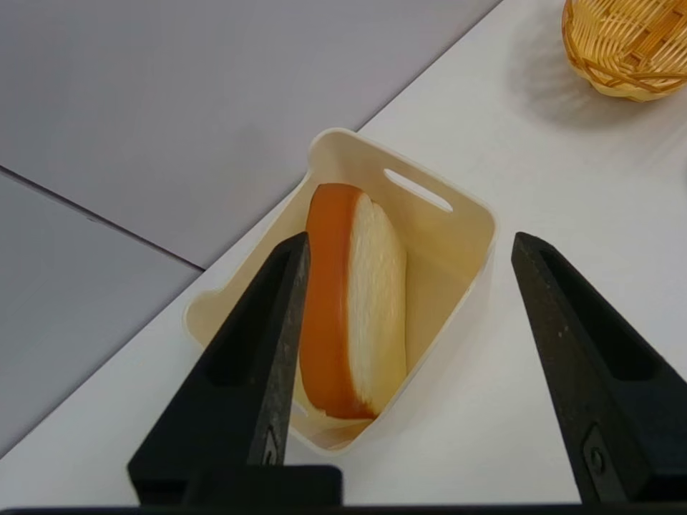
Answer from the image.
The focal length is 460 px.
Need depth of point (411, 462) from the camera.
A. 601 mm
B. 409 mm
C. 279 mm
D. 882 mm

C.

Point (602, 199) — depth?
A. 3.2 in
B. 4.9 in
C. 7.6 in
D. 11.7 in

D.

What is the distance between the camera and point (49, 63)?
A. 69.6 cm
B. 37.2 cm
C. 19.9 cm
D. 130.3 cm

C.

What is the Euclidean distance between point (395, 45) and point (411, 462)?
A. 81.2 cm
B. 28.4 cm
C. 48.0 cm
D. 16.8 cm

B.

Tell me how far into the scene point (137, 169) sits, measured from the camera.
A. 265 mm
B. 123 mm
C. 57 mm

A.

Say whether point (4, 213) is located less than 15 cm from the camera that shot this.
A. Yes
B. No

B.

